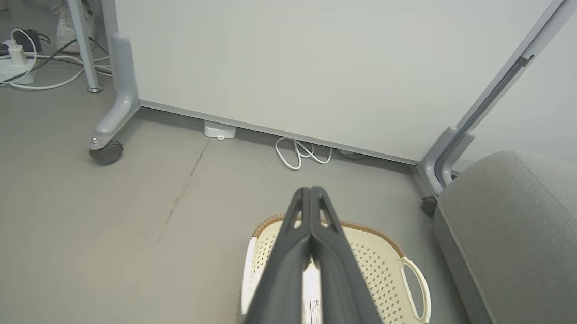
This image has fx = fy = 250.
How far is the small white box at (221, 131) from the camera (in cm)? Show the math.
Real span ≈ 9.0 cm
Opposite edges: (204, 128), (234, 135)
Span in the image = √((234 − 204)² + (135 − 128)²) = 31 px
Depth = focal length × real span / span in the image = 250 × 9.0 / 31 = 72.6 cm
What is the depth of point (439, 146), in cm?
86.6
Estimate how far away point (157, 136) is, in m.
0.704
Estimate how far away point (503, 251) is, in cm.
48.6
